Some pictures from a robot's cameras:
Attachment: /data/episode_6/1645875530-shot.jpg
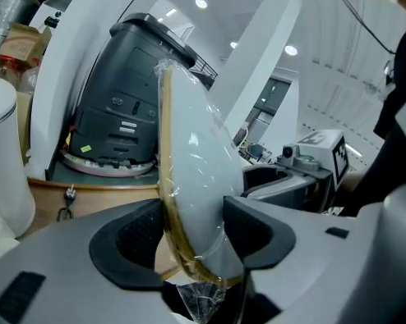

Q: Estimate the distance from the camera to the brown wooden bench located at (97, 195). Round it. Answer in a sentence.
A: The camera is 29 centimetres from the brown wooden bench located at (97, 195).
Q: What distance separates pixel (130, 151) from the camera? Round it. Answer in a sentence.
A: It's 78 centimetres away.
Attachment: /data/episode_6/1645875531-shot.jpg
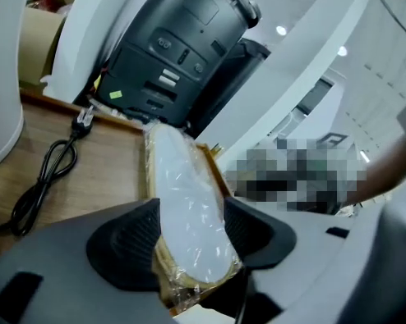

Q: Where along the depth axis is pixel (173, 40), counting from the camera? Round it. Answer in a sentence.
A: It's about 39 centimetres away.
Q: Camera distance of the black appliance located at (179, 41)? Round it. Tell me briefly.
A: 40 centimetres from the camera.
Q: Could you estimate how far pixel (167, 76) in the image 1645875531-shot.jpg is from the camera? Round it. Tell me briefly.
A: Around 51 centimetres.
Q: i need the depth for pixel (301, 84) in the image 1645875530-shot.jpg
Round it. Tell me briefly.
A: About 203 centimetres from the camera.
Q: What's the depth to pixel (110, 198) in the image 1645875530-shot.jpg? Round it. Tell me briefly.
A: 31 centimetres, roughly.
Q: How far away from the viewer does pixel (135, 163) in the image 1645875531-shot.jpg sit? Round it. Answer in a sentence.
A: Pixel (135, 163) in the image 1645875531-shot.jpg sits about 19 centimetres away.
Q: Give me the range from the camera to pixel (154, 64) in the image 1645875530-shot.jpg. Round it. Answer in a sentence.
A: It's 52 centimetres away.
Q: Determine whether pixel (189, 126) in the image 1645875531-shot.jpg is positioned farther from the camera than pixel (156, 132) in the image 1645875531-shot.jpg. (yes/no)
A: yes
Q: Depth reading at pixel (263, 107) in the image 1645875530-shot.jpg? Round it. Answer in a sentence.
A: It's about 577 centimetres away.
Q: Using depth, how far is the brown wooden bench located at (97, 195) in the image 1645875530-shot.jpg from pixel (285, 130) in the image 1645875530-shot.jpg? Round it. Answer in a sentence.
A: It's about 628 centimetres.
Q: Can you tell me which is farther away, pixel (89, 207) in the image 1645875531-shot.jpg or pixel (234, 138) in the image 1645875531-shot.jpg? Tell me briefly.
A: Farther: pixel (234, 138) in the image 1645875531-shot.jpg
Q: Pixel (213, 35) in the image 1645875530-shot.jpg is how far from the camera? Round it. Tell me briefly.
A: About 396 centimetres.
